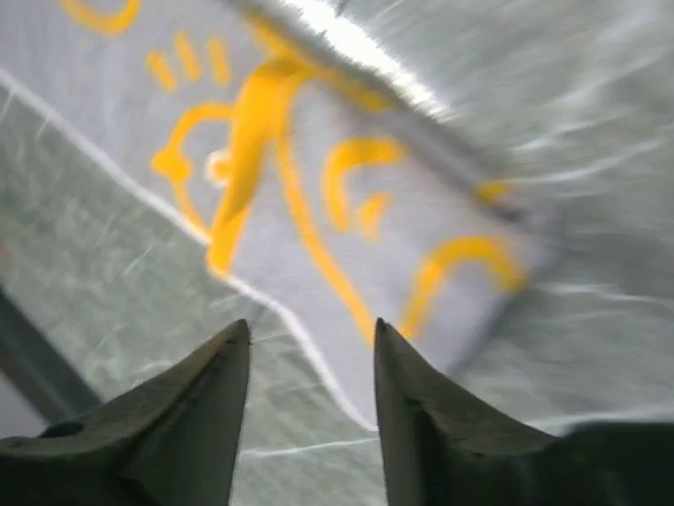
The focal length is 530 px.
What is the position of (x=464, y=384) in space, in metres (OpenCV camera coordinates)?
(0.060, 0.062, 0.245)

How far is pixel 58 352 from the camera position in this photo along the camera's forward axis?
45.1 centimetres

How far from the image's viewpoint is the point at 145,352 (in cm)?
37.7

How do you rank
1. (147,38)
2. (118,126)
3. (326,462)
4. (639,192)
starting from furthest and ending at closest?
1. (326,462)
2. (118,126)
3. (147,38)
4. (639,192)

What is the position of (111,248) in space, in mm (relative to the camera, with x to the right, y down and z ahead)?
(-150, -3, 346)

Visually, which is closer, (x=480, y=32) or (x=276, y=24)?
(x=480, y=32)

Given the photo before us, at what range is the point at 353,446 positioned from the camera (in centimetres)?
30.2

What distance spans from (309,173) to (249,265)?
0.065m

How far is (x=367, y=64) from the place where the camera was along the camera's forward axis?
0.684 ft

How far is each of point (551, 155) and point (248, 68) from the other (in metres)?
0.131

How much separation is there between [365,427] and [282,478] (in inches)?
3.92

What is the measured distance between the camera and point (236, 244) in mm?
256

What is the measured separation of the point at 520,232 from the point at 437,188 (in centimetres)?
3.5

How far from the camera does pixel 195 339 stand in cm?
33.9

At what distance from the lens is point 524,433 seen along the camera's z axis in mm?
75

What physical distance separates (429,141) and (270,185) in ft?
0.230

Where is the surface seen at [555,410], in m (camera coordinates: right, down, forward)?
(0.095, 0.068, 0.227)

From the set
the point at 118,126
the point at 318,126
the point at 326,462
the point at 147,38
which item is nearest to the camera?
the point at 318,126

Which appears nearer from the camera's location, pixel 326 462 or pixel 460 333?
pixel 460 333

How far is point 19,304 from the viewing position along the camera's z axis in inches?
17.86

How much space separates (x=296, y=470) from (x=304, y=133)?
0.231m

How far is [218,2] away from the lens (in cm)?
22.7

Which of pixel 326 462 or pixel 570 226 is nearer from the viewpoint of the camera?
pixel 570 226
